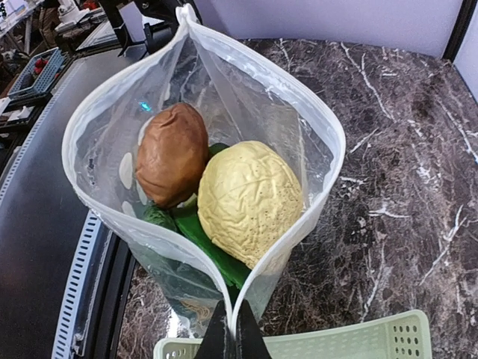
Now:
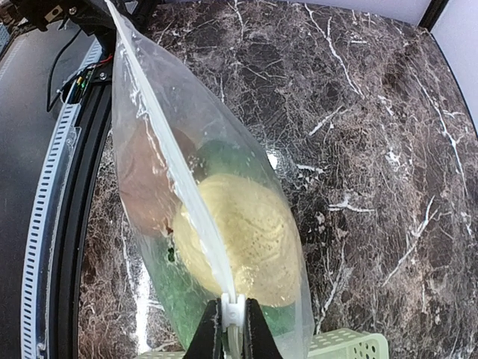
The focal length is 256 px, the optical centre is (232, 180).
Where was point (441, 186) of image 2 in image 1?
[468, 197]
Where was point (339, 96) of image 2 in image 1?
[374, 121]
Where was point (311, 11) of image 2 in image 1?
[347, 49]
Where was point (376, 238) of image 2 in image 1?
[411, 241]
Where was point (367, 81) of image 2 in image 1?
[397, 108]
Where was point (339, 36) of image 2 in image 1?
[372, 70]
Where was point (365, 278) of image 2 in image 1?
[403, 277]
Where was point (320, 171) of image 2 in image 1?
[361, 182]
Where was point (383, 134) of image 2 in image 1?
[414, 152]
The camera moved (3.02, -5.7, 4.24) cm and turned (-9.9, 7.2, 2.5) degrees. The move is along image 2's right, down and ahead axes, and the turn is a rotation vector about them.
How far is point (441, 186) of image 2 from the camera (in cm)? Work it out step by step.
In image 1: (468, 197)
Lens distortion: too large to triangulate
Depth ≈ 32.3 cm
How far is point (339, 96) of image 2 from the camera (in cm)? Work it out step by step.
In image 1: (374, 121)
Lens distortion: too large to triangulate
Depth ≈ 38.4 cm
